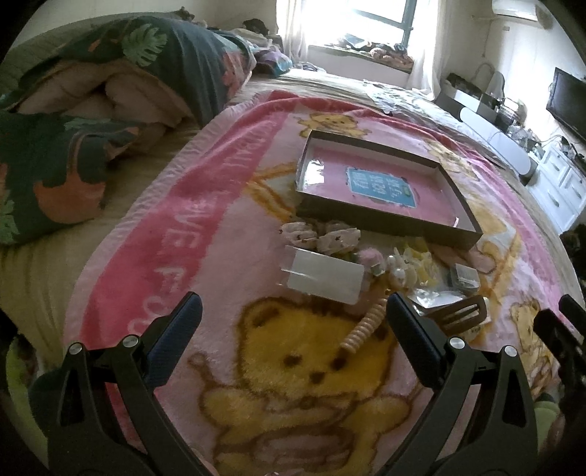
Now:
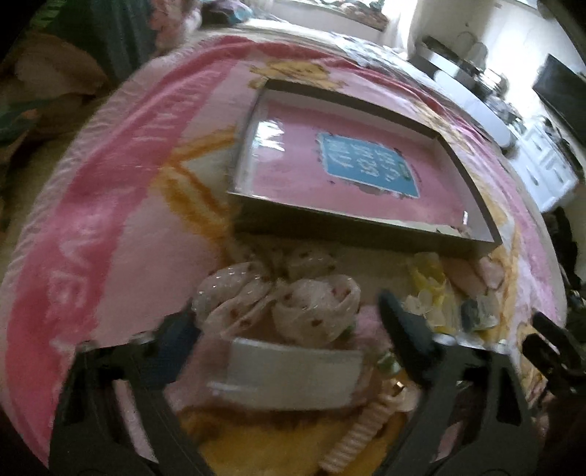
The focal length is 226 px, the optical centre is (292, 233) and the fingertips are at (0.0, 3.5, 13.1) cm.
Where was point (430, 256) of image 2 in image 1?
[417, 238]
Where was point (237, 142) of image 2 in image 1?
[296, 171]
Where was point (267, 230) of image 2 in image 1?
[314, 215]
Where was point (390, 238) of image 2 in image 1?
[386, 222]
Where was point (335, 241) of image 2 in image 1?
[354, 223]
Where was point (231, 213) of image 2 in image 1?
[295, 205]
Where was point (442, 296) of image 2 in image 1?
[424, 258]
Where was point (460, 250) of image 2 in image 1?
[443, 237]
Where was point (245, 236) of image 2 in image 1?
[302, 217]
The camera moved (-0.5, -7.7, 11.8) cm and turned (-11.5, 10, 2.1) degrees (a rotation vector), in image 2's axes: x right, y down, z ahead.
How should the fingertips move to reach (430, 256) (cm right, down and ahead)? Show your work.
Match in image 1: (417, 238)
Lens distortion: large, but it has little effect on this depth
With the camera's turn undone = (417, 238) rotated by (11.5, -10, -2.1) degrees = (370, 190)
Parallax in y = 190 - 256 = -66 px
Pixels from centre = 190 - 233 = -43 px
Depth = (focal length * move down - pixels from centre * move ahead) / parallax = (226 * (-7.7) - (-43) * 11.8) / (-66) = (-1740.2 - (-507.4)) / (-66) = -1232.8 / (-66) = 18.7 cm
Right of the camera ~ 13.2 cm
Down from the camera ~ 2.2 cm
Offset = (right, down, depth) - fingertips = (13.2, 2.2, 18.7) - (0.0, 3.5, 13.1) = (13.2, -1.3, 5.6) cm
Is that point where the fingertips would close? no
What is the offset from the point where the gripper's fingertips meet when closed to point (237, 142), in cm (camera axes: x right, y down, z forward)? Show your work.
Match in image 1: (296, 171)
Lens distortion: too large to triangulate
Estimated depth ~ 15.9 cm
Right of the camera ~ -4.2 cm
Down from the camera ~ -6.9 cm
Offset = (right, down, depth) - fingertips = (-4.2, -6.9, 15.9) - (0.0, 3.5, 13.1) = (-4.2, -10.4, 2.8) cm
Is that point where the fingertips would close? no
